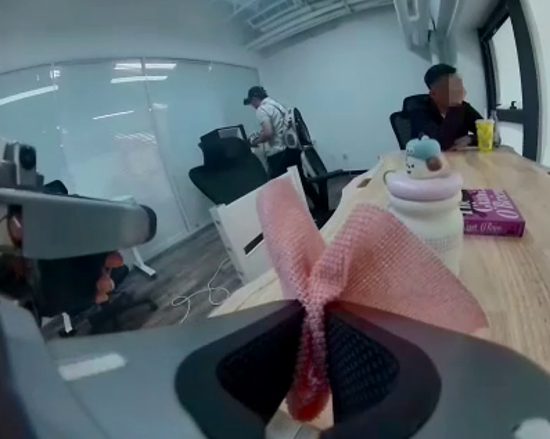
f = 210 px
<question>Range to the surface at 394,168?</question>
<answer>About 0.781 meters</answer>
<question>What's the z-distance of the surface at 238,13 from the camera?</question>
<answer>About 2.519 meters</answer>
<question>does the camera sit more than 0.5 meters from the surface at 486,111
Write 1 for yes and 0 for no.</question>
<answer>1</answer>
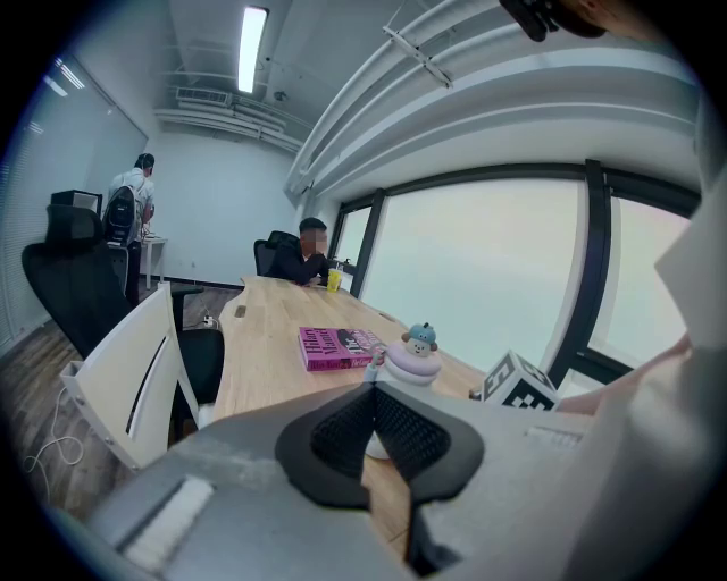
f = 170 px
<question>Range to the surface at 523,263?</question>
<answer>About 0.685 meters</answer>
<question>What's the z-distance of the surface at 411,262 from the camera?</question>
<answer>About 1.290 meters</answer>
<question>does the camera sit more than 5 meters from the surface at 341,224
Write 1 for yes and 0 for no.</question>
<answer>0</answer>
